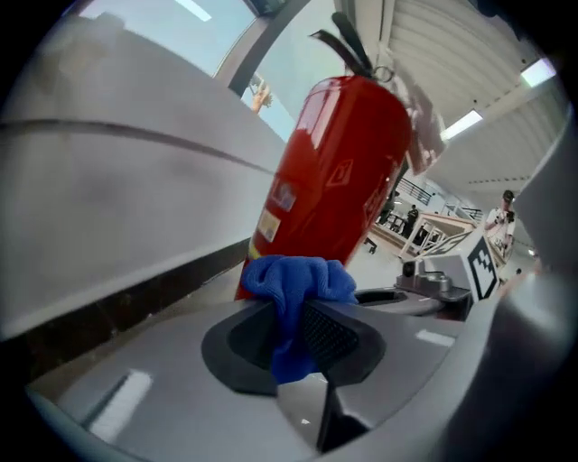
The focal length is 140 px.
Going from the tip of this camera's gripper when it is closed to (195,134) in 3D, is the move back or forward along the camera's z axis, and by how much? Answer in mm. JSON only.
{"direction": "forward", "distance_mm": 27}

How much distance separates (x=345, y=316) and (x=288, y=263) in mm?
52

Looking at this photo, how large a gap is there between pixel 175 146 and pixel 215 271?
28.6 cm

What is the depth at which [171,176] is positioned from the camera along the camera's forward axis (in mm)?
140

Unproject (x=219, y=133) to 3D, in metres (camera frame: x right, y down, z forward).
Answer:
(-0.101, -0.141, 0.166)

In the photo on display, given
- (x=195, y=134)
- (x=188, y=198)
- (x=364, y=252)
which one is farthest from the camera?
(x=364, y=252)

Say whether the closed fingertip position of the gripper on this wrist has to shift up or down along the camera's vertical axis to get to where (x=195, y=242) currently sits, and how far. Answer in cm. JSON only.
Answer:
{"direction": "up", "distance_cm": 2.7}

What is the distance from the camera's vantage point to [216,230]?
10.76 inches

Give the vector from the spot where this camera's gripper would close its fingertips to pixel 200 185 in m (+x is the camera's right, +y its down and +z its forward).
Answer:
(-0.145, -0.123, 0.081)

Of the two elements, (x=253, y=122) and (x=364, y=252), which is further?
(x=364, y=252)

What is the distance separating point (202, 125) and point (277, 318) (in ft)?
0.765

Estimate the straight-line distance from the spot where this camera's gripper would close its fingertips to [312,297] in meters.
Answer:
0.021

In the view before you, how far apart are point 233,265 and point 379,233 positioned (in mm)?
3614

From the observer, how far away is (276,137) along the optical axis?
0.957ft

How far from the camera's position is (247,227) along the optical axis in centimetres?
38.2

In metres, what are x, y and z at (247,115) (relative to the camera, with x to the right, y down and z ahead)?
(-0.068, -0.193, 0.186)

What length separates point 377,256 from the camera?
3.854ft

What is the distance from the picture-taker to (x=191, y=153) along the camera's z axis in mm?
150

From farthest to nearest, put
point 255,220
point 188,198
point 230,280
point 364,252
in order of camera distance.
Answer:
point 364,252, point 255,220, point 230,280, point 188,198

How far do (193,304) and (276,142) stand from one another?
420mm

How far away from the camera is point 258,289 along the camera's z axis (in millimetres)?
91

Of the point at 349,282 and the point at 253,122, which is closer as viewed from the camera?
the point at 349,282

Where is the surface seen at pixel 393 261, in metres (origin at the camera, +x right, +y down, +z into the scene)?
(1.188, 0.365, 1.280)

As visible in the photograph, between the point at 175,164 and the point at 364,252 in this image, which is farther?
the point at 364,252

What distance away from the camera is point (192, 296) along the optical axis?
0.825 ft

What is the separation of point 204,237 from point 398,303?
31.1 cm

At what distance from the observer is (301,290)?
0.092m
